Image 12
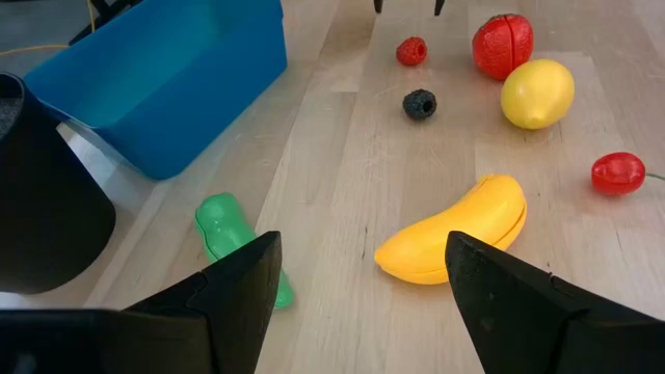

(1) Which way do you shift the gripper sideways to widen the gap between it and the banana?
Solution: left
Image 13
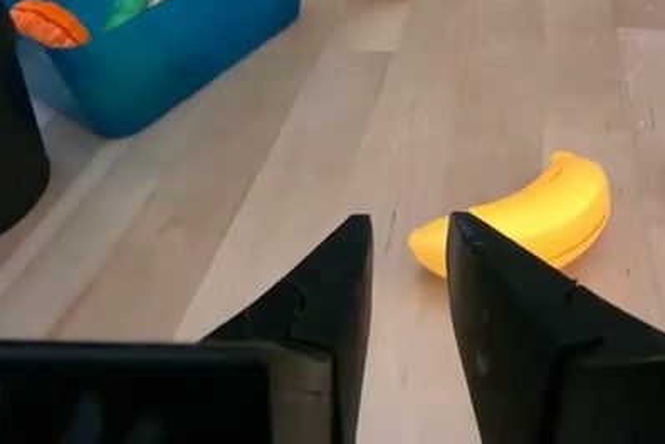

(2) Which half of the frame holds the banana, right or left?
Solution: right
